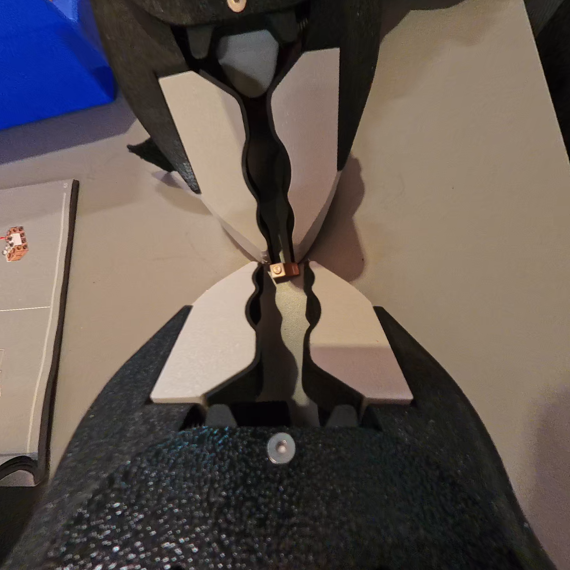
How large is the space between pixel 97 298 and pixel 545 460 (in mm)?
265

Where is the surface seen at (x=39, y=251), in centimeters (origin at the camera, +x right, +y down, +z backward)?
(-17.2, -2.4, -16.8)

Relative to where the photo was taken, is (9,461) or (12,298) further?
(12,298)

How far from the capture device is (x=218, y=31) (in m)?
0.08

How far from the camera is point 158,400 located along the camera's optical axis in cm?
6.2

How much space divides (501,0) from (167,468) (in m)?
0.31

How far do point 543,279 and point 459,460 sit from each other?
0.14 m

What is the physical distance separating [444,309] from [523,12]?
213 mm

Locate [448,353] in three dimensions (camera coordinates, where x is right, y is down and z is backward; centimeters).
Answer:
(8.9, 3.7, -13.0)

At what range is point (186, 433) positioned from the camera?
0.169 feet

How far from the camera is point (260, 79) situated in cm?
10.7

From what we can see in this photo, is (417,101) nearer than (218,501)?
No

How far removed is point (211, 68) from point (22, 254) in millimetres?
185

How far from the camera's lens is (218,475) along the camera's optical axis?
0.148ft

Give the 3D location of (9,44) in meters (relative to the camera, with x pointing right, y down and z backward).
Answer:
(-0.163, -0.143, -0.142)

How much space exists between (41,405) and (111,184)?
0.15m

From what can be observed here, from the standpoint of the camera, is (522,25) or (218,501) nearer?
(218,501)

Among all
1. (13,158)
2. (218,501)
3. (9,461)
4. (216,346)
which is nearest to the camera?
(218,501)

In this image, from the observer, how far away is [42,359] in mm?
152

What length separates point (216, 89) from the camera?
3.46 inches

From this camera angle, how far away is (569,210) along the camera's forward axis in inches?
5.35

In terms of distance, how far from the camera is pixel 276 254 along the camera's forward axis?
151 mm

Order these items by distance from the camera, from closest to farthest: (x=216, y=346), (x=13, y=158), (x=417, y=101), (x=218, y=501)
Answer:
(x=218, y=501) < (x=216, y=346) < (x=417, y=101) < (x=13, y=158)
